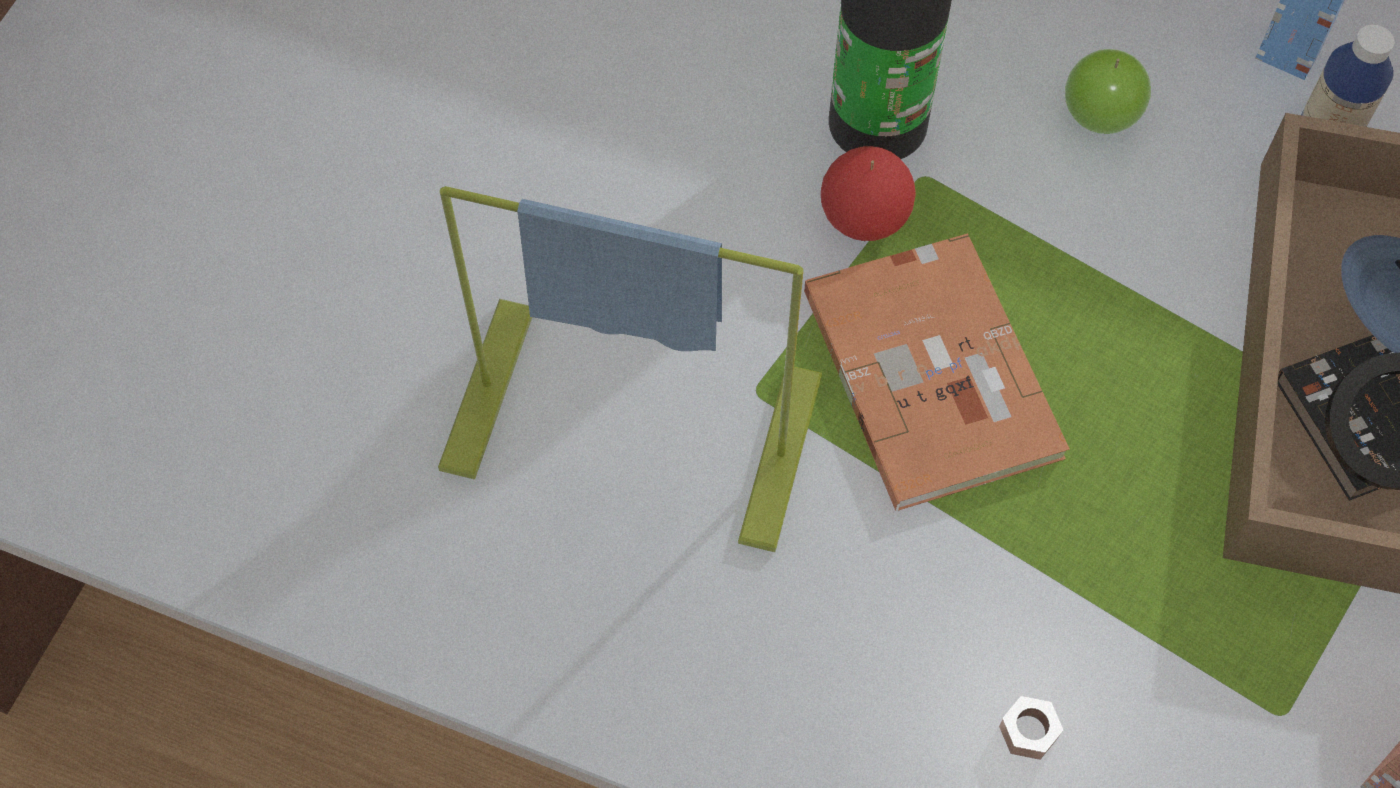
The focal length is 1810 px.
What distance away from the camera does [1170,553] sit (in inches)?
55.61

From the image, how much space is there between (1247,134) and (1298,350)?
0.220 metres

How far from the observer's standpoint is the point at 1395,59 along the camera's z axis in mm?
1637

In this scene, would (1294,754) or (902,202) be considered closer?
(1294,754)

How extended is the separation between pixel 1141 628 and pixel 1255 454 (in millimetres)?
158

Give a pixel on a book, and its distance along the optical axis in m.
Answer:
(934, 372), 1.466 m

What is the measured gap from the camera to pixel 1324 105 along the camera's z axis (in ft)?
5.066

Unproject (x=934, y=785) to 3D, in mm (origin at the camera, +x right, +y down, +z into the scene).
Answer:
(172, 287, 1328)

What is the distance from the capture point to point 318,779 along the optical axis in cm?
207.6

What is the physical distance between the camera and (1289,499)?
1.431 m

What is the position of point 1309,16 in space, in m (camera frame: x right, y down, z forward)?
(0.525, -0.325, 1.562)

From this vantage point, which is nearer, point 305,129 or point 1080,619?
point 1080,619

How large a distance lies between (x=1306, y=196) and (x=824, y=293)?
43.4cm

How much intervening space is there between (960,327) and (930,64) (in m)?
0.216

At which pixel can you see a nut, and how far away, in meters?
(1040, 714), 1.340 meters

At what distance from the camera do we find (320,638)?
1380 millimetres

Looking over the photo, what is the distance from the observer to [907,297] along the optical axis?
149.8 cm

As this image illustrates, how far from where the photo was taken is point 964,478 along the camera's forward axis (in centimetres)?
142.2

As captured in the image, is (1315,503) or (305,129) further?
(305,129)
